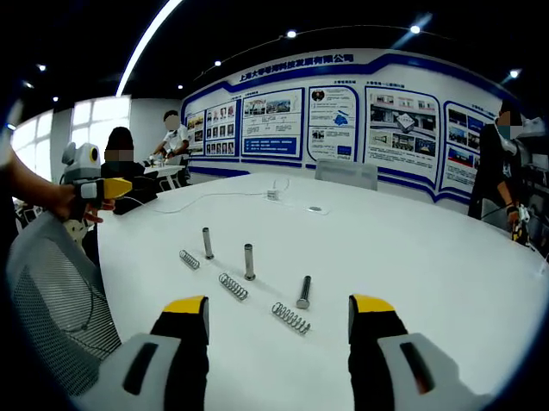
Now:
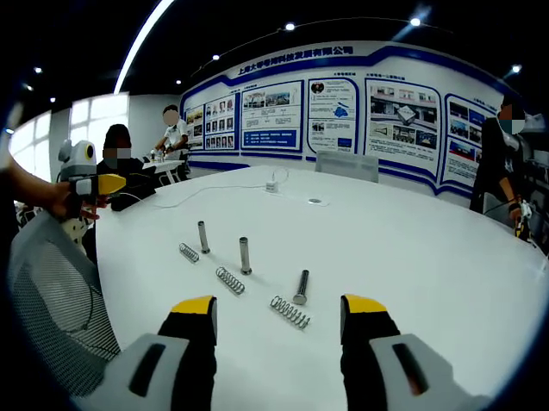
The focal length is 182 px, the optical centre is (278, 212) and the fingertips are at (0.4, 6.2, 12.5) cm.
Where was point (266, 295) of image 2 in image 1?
[268, 301]
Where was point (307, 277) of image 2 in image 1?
[309, 282]
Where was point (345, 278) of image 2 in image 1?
[346, 282]
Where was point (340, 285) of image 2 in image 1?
[341, 291]
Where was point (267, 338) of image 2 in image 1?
[270, 342]
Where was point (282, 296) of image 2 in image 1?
[283, 302]
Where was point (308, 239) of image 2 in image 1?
[309, 246]
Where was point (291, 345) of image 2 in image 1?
[292, 352]
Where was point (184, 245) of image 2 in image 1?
[185, 252]
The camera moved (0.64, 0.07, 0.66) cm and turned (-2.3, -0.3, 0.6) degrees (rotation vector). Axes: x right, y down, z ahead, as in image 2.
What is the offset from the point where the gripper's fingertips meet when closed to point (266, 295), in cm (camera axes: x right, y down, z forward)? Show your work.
Match in image 1: (268, 301)
Lens distortion: small
With the camera's turn undone = (268, 301) rotated by (2.3, 0.3, -0.6) degrees = (270, 292)
Disparity in x = 270 − 266 = 4 px, too small to triangulate
Estimated depth ≈ 22.0 cm
Right of the camera ≈ -1.6 cm
Down from the camera ≈ 10.9 cm
Offset = (right, down, depth) − fingertips = (-1.6, 10.9, 22.0) − (0.4, 6.2, 12.5) = (-2.0, 4.7, 9.5) cm
Between the fingers? no
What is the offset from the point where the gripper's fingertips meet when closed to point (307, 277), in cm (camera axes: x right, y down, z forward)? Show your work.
Match in image 1: (309, 282)
Lens distortion: small
With the camera's turn undone = (309, 282) rotated by (2.3, 0.3, -0.6) degrees = (310, 273)
Disparity in y = 273 − 277 = -4 px, too small to triangulate
Estimated depth ≈ 23.8 cm
Right of the camera ≈ 3.9 cm
Down from the camera ≈ 9.0 cm
Offset = (right, down, depth) − fingertips = (3.9, 9.0, 23.8) − (0.4, 6.2, 12.5) = (3.5, 2.8, 11.3) cm
Between the fingers? no
